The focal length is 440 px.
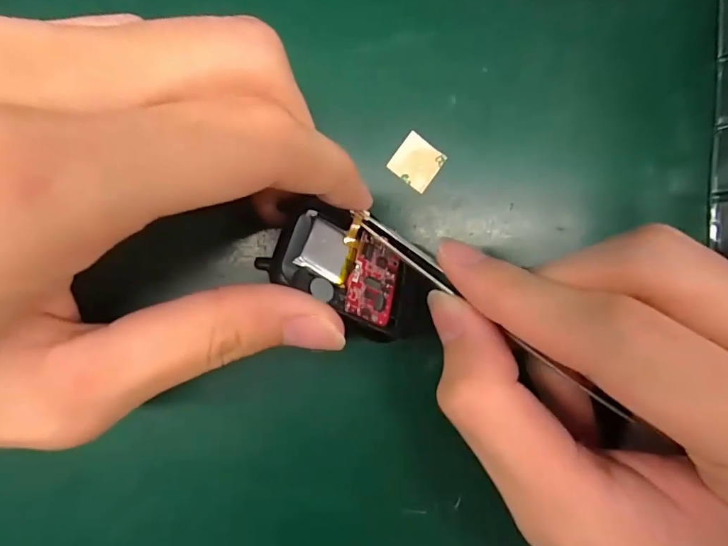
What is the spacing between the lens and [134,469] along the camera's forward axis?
0.13 m

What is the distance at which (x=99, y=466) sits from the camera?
0.435 ft

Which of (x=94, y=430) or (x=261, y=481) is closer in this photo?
(x=94, y=430)

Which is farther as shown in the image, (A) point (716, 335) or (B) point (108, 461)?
(B) point (108, 461)

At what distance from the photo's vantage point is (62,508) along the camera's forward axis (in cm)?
13.3

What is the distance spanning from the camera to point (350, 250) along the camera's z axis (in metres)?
0.13

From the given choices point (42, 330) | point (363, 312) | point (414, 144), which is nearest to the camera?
point (42, 330)

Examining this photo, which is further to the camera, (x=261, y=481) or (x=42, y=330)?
(x=261, y=481)

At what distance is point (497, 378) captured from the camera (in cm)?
11.2

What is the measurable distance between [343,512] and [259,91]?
136mm

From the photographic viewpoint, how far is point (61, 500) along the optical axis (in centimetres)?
13.2

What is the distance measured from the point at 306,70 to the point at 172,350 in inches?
3.80

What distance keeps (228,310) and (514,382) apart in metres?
0.07

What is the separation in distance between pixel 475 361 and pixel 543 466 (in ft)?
0.09

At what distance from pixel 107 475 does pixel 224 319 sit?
7.6 cm

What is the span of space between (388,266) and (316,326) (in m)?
0.04

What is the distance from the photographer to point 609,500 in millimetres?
102

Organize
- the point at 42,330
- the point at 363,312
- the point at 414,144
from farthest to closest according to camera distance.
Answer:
the point at 414,144, the point at 363,312, the point at 42,330

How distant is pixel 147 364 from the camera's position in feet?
0.31

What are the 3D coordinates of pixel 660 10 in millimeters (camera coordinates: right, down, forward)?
(112, -100, 168)

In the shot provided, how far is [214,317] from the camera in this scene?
0.333 ft

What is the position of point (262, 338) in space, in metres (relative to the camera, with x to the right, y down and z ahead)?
(-0.025, 0.016, 0.107)

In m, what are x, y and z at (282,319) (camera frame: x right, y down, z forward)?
(-0.020, 0.011, 0.107)
